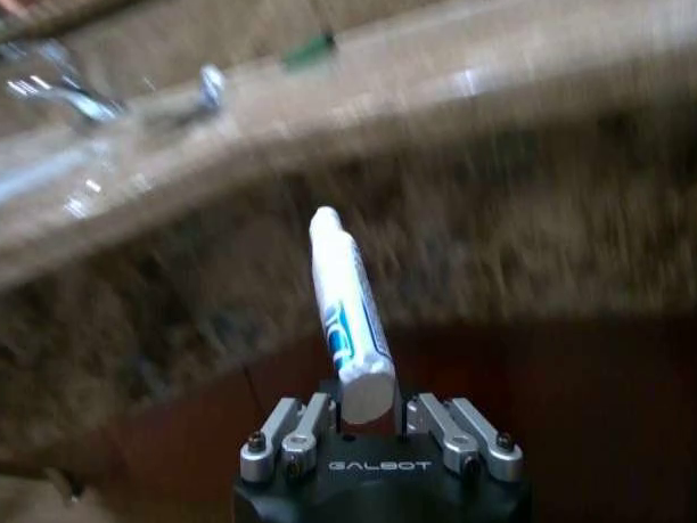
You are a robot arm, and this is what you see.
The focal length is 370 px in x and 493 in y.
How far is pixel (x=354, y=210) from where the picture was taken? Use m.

0.383 m.

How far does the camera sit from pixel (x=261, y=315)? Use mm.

423 mm.

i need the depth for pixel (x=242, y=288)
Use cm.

40.5 cm.

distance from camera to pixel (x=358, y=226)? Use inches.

15.3 in.

